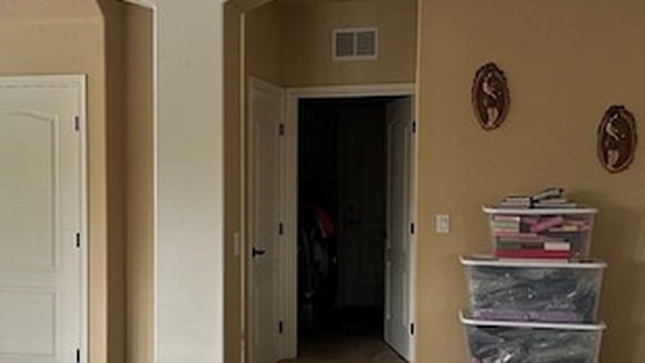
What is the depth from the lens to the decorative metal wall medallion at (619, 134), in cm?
510.9
